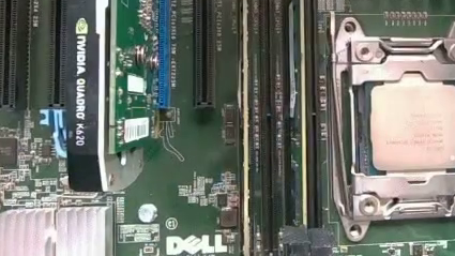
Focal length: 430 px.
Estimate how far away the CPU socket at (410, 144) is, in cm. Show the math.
Actual span ≈ 8.3 cm
Opposite edges: (406, 38), (414, 218)
Apparent span = √((414 - 406)² + (218 - 38)²) = 180 px
Depth = focal length × actual span / apparent span = 430 × 8.3 / 180 = 19.8 cm
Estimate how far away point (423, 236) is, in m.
0.20
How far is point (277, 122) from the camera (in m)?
0.19
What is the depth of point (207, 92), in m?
0.19
